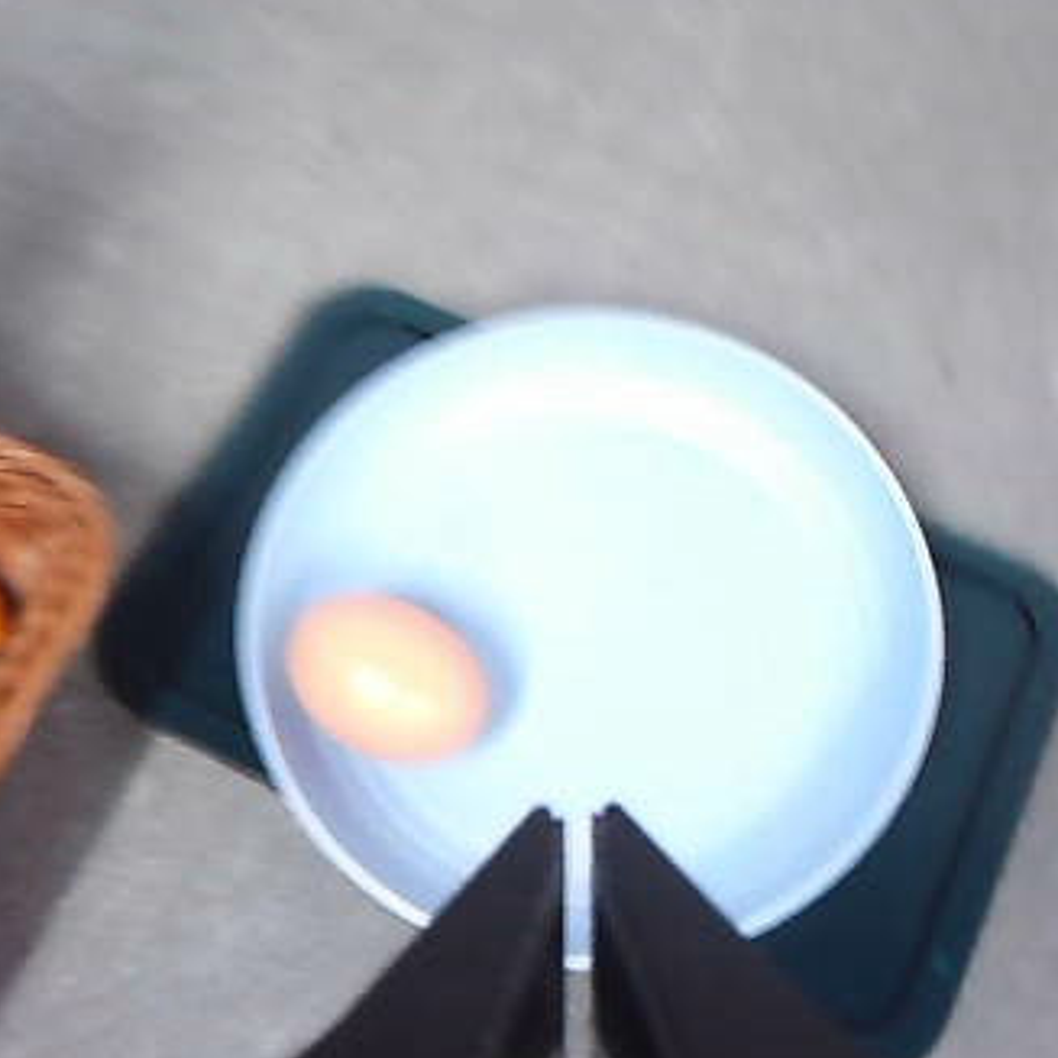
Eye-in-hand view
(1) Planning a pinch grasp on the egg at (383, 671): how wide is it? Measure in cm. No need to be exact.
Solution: 4
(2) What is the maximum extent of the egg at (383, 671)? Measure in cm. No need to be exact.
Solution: 6
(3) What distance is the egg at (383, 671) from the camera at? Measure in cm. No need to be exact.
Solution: 39
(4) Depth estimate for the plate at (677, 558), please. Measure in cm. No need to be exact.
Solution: 45
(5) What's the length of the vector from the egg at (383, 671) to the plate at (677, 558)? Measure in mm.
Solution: 104
